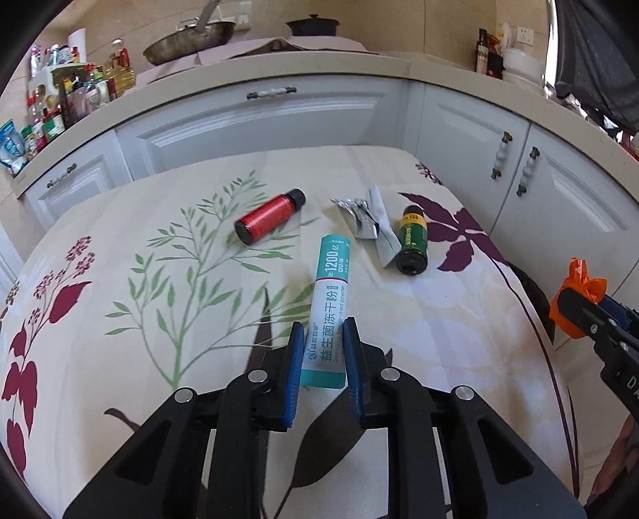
How much distance lies between point (165, 287) and point (414, 299), point to point? Use m. 0.189 meters
Distance, point (383, 279) to point (182, 195)? Use m. 0.266 meters
hey which is further back, point (182, 195) or point (383, 279) Point (182, 195)
From where this photo was taken, how far away is point (290, 464)? Use m. 0.091 meters
Determine whether point (165, 287) is positioned at a distance of less than 0.22 meters from the camera. Write 1 for yes and 0 for no. 1
Looking at this photo, is point (414, 299) farther from the camera than point (285, 440)? Write 1 for yes and 0 for no. 1
